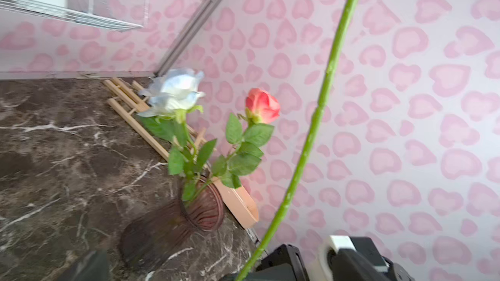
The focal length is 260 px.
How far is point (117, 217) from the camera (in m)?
0.546
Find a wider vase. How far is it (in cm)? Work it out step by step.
Pixel: (153, 236)
Opposite edges: (121, 258), (219, 195)
Apparent size = √((219 − 121)² + (258 − 195)²) = 117 px
True size ≈ 22.3 cm
Distance = focal length × true size ÷ apparent size = 260 × 22.3 ÷ 117 = 49.6 cm
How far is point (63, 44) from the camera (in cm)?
62.7
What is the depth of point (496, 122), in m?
0.557
